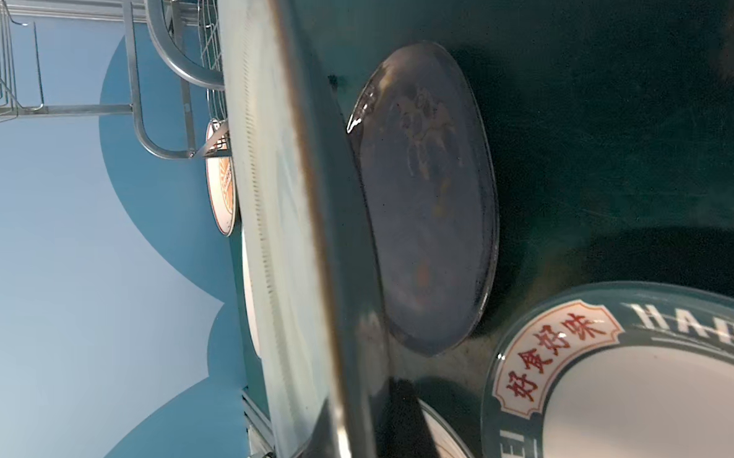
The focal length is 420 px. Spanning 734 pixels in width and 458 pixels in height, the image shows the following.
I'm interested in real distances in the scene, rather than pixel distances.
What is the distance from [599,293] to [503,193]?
0.074 metres

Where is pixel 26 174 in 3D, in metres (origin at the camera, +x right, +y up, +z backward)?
(-0.584, 0.090, -0.691)

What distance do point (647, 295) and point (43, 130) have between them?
885mm

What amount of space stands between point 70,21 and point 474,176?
853 mm

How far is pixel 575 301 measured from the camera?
0.186 meters

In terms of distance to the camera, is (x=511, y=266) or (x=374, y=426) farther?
(x=511, y=266)

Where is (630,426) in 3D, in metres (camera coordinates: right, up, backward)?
(0.113, -0.078, -0.195)

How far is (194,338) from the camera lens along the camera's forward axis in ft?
2.735

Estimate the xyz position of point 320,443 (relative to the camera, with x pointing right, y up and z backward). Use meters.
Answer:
(-0.008, -0.034, -0.077)

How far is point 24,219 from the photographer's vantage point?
692 millimetres

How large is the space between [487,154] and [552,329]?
0.272 feet

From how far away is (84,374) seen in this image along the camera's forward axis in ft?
2.434

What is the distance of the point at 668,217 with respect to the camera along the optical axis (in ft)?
0.553

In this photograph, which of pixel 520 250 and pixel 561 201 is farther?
pixel 520 250

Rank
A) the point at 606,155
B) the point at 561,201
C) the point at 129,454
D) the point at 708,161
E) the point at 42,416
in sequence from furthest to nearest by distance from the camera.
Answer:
the point at 129,454, the point at 42,416, the point at 561,201, the point at 606,155, the point at 708,161

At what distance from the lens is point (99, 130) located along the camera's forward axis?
2.449 feet

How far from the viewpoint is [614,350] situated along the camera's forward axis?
188 millimetres

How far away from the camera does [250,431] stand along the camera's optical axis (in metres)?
0.857

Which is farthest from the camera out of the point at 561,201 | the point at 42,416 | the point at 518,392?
the point at 42,416

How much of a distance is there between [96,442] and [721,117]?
92.5cm

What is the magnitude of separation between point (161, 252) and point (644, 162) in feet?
2.666

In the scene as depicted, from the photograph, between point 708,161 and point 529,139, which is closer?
point 708,161

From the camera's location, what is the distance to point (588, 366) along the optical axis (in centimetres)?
20.1
